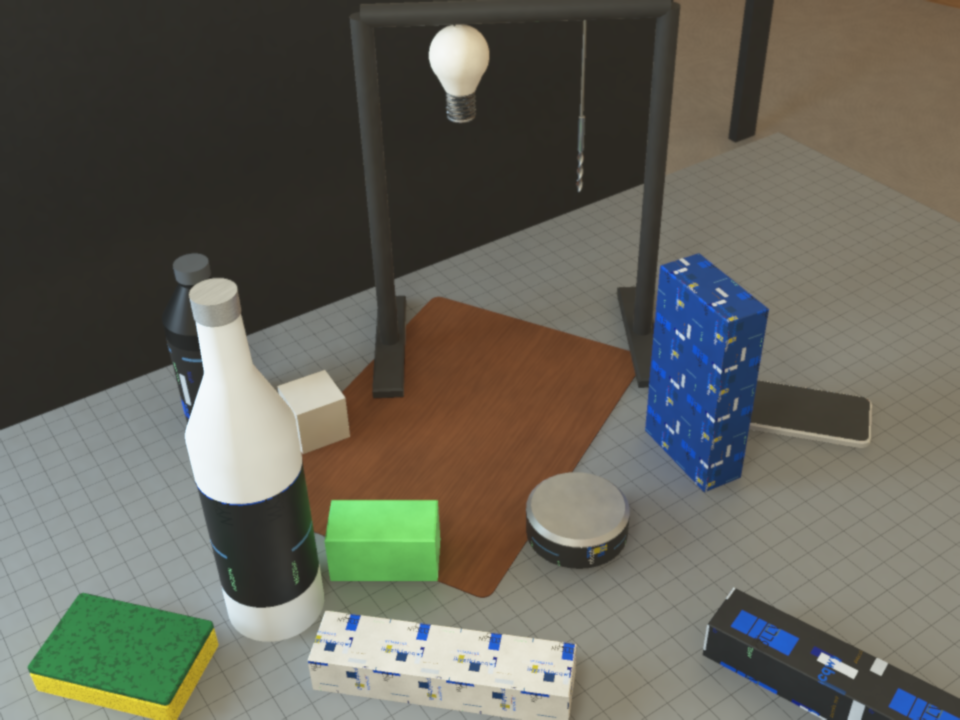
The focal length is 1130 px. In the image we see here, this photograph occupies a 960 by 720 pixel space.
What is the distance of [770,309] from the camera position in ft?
3.929

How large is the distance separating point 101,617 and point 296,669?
0.154 metres

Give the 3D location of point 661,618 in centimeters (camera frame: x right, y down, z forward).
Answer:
(14.1, 20.1, 87.8)

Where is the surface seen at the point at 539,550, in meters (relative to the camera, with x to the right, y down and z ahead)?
(0.049, 0.155, 0.919)

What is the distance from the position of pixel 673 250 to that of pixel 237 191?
0.526m

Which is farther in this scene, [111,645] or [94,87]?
[94,87]

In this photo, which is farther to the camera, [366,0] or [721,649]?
[366,0]

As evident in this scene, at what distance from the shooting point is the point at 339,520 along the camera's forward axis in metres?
0.898

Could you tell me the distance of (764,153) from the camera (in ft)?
4.826

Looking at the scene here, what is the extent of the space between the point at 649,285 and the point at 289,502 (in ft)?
1.527

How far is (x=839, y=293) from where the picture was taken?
121.8 cm

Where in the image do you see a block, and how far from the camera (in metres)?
(383, 540), 0.881 metres

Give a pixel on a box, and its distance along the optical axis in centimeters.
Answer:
(443,667), 80.3 centimeters

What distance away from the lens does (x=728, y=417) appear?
3.080 feet

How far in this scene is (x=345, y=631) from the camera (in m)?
0.830

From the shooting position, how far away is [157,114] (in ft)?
4.114

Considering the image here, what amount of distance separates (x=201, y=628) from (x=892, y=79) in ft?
10.551

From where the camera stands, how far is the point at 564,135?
162.5 centimetres

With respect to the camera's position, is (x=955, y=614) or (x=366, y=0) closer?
(x=955, y=614)
